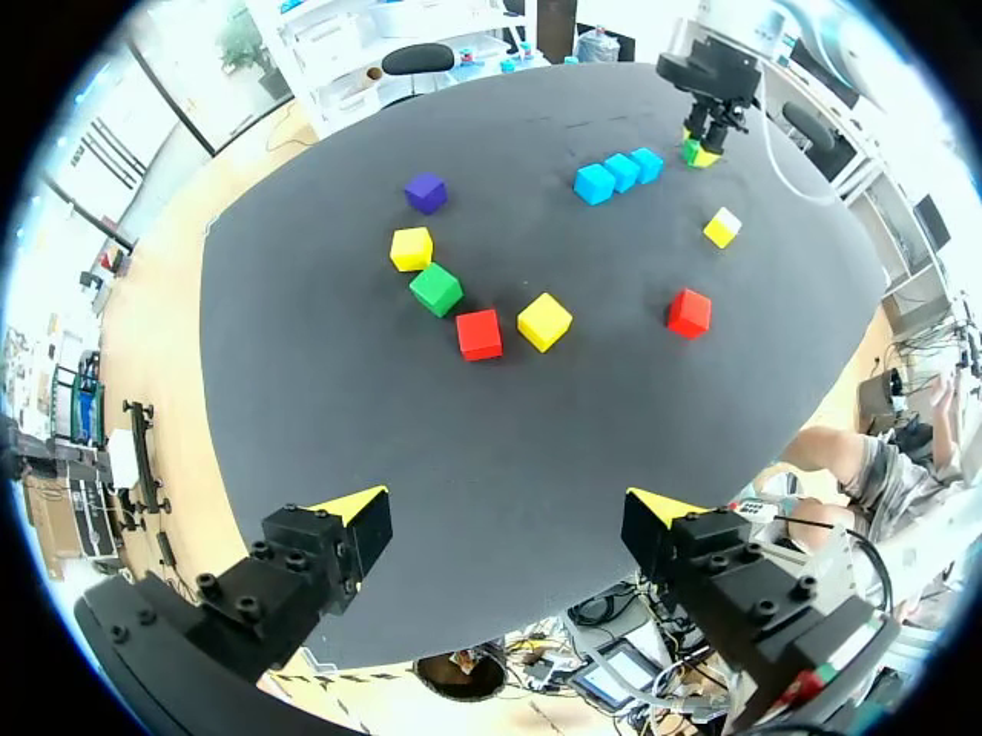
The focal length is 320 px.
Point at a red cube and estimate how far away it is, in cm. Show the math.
Pixel: (479, 333)
Edge pixels: (475, 313), (483, 357)
Apparent span = sqrt((483 - 475)**2 + (357 - 313)**2) = 45 px
True span ~ 3.4 cm
Distance = focal length * true span / apparent span = 320 * 3.4 / 45 = 24.2 cm
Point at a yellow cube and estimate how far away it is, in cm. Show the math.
Pixel: (543, 321)
Edge pixels: (527, 338), (560, 305)
Apparent span = sqrt((560 - 527)**2 + (338 - 305)**2) = 47 px
True span ~ 3.6 cm
Distance = focal length * true span / apparent span = 320 * 3.6 / 47 = 24.5 cm
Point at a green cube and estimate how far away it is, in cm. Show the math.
Pixel: (434, 287)
Edge pixels: (423, 303), (451, 275)
Apparent span = sqrt((451 - 423)**2 + (303 - 275)**2) = 40 px
True span ~ 3.2 cm
Distance = focal length * true span / apparent span = 320 * 3.2 / 40 = 25.6 cm
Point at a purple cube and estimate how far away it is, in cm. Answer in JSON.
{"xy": [427, 190], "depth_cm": 27.6}
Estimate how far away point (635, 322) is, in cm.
26.9
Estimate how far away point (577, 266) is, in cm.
28.3
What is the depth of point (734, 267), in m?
0.282
